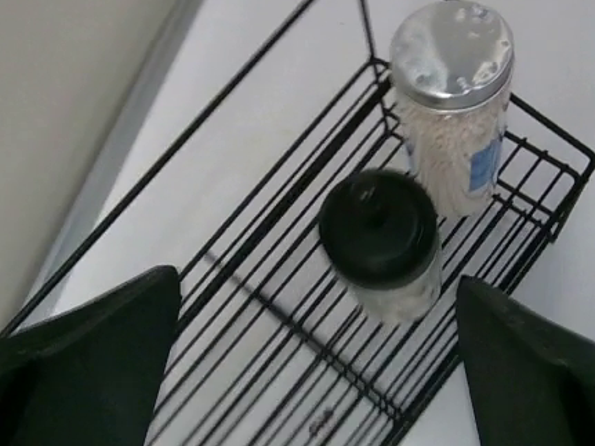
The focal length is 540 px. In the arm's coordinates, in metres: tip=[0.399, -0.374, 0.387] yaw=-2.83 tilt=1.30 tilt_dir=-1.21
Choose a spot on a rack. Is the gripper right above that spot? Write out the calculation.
Rack: at (291, 395)
Spot straight below the gripper: (409, 405)
Error right in the picture ≈ -0.107 m
Error up in the picture ≈ 0.009 m
Picture right, in the arm's axes = (cos(yaw), sin(yaw)) = (cos(-2.83), sin(-2.83)) = (-0.952, -0.307)
Picture up, in the arm's axes = (-sin(yaw), cos(yaw)) = (0.307, -0.952)
Move = error right × picture right + error up × picture up = -0.107 × (-0.952, -0.307) + 0.009 × (0.307, -0.952) = (0.105, 0.024) m
New position = tip + move = (0.399, -0.374) + (0.105, 0.024) = (0.504, -0.350) m
Length of the move = √(0.105² + 0.024²) = 0.108 m
Lined up (within 0.02 m)? 0.108 ≥ 0.02, so no
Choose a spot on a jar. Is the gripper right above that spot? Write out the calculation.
Jar: at (454, 44)
Spot straight below the gripper: (409, 405)
Error right in the picture ≈ 0.048 m
Error up in the picture ≈ 0.136 m
Picture right, in the arm's axes = (cos(yaw), sin(yaw)) = (cos(-2.83), sin(-2.83)) = (-0.952, -0.307)
Picture up, in the arm's axes = (-sin(yaw), cos(yaw)) = (0.307, -0.952)
Move = error right × picture right + error up × picture up = 0.048 × (-0.952, -0.307) + 0.136 × (0.307, -0.952) = (-0.004, -0.144) m
New position = tip + move = (0.399, -0.374) + (-0.004, -0.144) = (0.395, -0.518) m
Length of the move = √((-0.004)² + (-0.144)²) = 0.144 m
Lined up (within 0.02 m)? 0.144 ≥ 0.02, so no
